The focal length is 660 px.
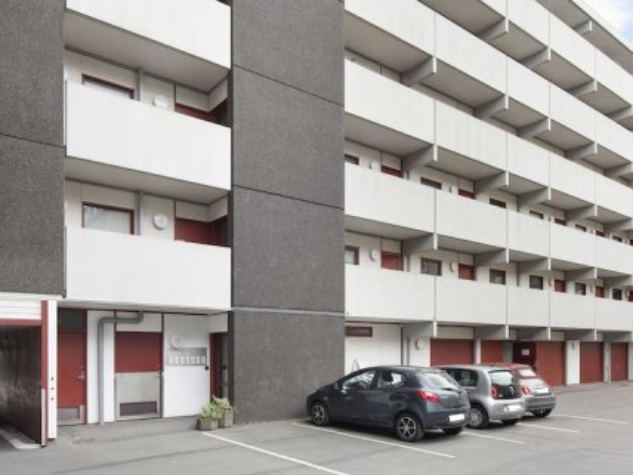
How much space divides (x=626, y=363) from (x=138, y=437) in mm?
30294

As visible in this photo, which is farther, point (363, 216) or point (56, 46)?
point (363, 216)

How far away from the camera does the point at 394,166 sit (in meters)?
22.3

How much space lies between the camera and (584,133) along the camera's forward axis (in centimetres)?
2983

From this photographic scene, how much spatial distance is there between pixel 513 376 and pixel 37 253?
1139cm

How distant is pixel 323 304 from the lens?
669 inches

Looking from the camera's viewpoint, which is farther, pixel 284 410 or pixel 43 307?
pixel 284 410

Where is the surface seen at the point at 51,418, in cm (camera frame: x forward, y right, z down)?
(1204, -486, 330)

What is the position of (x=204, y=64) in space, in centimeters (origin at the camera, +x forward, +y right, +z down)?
(1521, -259, -401)

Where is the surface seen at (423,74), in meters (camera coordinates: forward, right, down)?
(21.94, 3.55, -5.40)

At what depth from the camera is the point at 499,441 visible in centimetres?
1379

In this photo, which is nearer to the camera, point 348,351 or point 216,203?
point 216,203

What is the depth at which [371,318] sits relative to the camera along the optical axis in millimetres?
19538

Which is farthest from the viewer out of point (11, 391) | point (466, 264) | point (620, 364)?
point (620, 364)

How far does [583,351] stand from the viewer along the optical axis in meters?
31.9

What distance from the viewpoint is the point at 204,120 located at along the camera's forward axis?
16.3 m

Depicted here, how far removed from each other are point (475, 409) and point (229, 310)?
613cm

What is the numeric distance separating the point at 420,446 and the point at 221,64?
30.8 feet

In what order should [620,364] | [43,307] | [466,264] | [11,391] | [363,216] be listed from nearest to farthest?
[43,307]
[11,391]
[363,216]
[466,264]
[620,364]

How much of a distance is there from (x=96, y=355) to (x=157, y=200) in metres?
3.89

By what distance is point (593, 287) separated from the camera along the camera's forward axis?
107 ft

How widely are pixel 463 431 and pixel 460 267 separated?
10.6 meters

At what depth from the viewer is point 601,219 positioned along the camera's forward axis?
33.1 m
